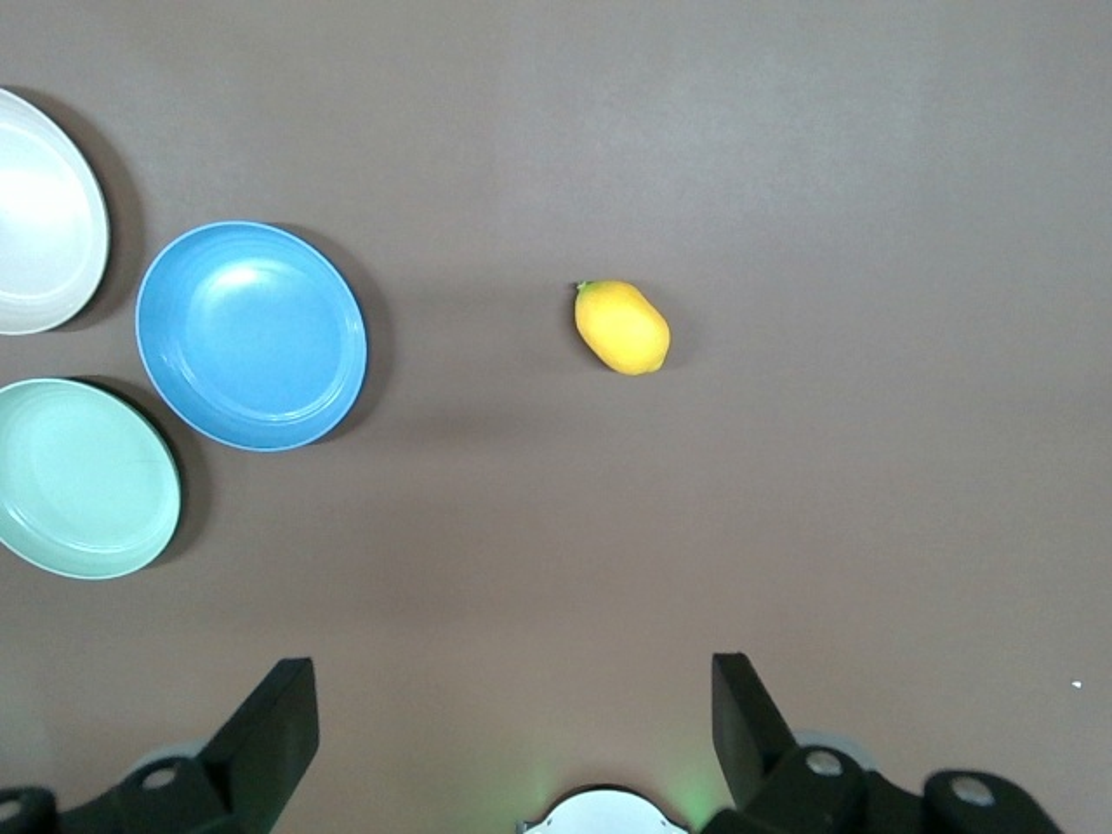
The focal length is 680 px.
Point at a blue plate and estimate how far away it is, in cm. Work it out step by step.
Position in the image: (249, 322)
Endpoints: (165, 250), (338, 423)
Span in the image = √((338 − 165)² + (423 − 250)²) = 245 px
Real span ≈ 20.3 cm
Distance from the camera = focal length × real span ÷ span in the image = 680 × 20.3 ÷ 245 = 56.3 cm
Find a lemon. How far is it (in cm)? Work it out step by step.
Position in the image: (619, 325)
Endpoints: (581, 283), (659, 368)
Span in the image = √((659 − 581)² + (368 − 283)²) = 115 px
Real span ≈ 9.5 cm
Distance from the camera = focal length × real span ÷ span in the image = 680 × 9.5 ÷ 115 = 56.2 cm
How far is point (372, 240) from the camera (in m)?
0.577
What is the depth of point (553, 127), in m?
0.545
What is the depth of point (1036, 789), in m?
0.715
